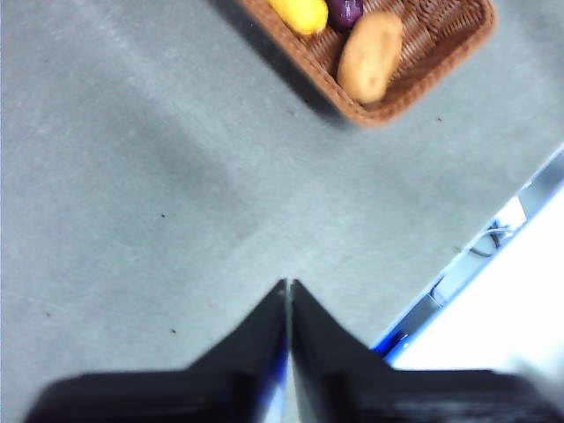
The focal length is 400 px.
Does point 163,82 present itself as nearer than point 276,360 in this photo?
No

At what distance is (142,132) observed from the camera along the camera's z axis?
1.503 feet

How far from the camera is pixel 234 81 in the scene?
1.587ft

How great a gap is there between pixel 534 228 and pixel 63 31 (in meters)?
0.61

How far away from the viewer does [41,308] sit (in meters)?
0.40

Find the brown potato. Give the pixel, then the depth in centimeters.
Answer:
(370,57), 42.5 centimeters

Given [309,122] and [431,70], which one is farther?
[309,122]

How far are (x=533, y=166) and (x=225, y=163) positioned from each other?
1.226 ft

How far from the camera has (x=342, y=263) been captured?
0.44 meters

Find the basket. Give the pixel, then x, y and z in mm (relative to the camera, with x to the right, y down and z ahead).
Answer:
[414,84], at (130, -133, 416)

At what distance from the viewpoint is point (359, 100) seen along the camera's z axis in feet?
1.41

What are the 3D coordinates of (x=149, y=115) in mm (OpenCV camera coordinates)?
(-161, -111, 464)

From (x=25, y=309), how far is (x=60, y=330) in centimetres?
4.1

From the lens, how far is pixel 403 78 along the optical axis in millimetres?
455

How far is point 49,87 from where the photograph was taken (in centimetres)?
46.4

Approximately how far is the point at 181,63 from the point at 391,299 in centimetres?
36.9

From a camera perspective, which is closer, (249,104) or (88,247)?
(88,247)

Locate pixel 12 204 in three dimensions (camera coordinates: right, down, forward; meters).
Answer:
(-0.291, -0.008, 0.425)

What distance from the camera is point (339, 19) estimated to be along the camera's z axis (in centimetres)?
46.7
